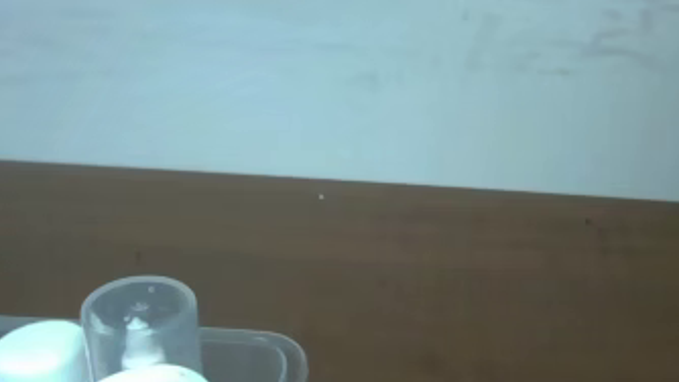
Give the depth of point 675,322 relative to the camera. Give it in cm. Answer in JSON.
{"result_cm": 41.5}
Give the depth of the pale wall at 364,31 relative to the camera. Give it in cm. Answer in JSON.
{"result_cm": 59.6}
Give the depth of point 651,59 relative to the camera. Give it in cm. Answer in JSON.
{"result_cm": 56.1}
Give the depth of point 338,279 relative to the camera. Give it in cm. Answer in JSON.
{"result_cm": 47.9}
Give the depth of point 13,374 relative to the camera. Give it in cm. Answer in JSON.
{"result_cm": 21.3}
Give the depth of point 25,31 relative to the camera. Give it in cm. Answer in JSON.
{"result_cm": 64.9}
